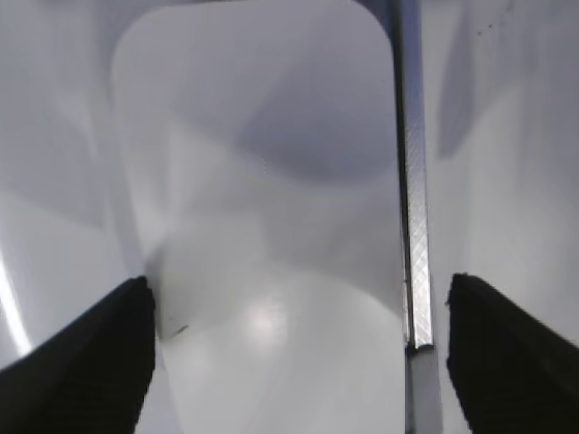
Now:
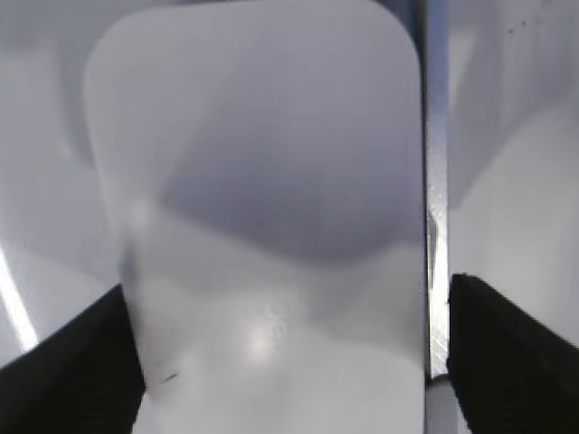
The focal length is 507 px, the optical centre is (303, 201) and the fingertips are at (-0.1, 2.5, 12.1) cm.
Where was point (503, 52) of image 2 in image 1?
[473, 50]
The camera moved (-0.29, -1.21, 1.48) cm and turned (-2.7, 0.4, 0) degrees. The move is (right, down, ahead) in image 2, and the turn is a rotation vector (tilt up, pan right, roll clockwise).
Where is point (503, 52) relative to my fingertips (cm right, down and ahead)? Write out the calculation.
Match in image 1: (473, 50)
Lens distortion: small
Corrected for the turn = (473, 50) rotated by (2.7, -0.4, 0) degrees = (472, 24)
Parallax in x = 472 - 503 = -31 px
Pixels from centre = 472 - 303 = 169 px
Depth = (focal length × move right - pixels from centre × move ahead) / parallax = (507 × (-0.29) - 169 × 1.48) / (-31) = (-147.03 - 250.12) / (-31) = -397.15 / (-31) = 12.8 cm
Right of the camera = (x - centre x) × depth / focal length = (503 - 303) × 12.8 / 507 = 5.0 cm
Down from the camera = (y - centre y) × depth / focal length = (52 - 201) × 12.8 / 507 = -3.8 cm
From the fingertips = (right, down, depth) - fingertips = (5.0, -3.8, 12.8) - (-0.1, 2.5, 12.1) = (5.1, -6.3, 0.7) cm
Between the fingers? no
